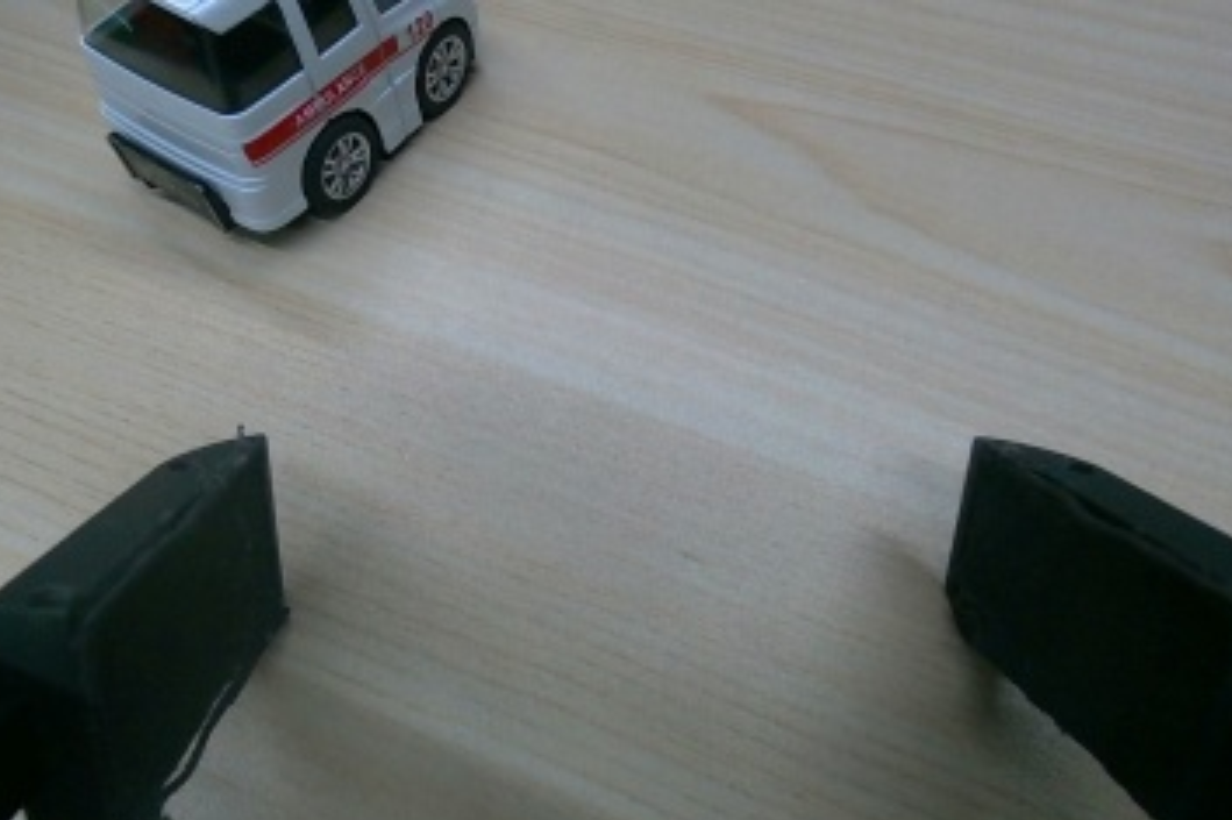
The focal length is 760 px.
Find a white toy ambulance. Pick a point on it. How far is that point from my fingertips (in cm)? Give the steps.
Where the fingertips would meet: at (602, 462), depth ≈ 11.2 cm
White toy ambulance: at (263, 92), depth ≈ 10.8 cm
Forward = object depth − fingertip depth = 10.8 − 11.2 = -0.4 cm
Right of the fingertips ≈ -4.9 cm
Down from the fingertips ≈ -5.3 cm
Distance = √(forward² + right² + down²) = √((-0.4)² + (-4.9)² + (-5.3)²) = 7.2 cm
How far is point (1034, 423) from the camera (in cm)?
11.0
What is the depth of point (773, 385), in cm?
11.4
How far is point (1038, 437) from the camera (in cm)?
10.9
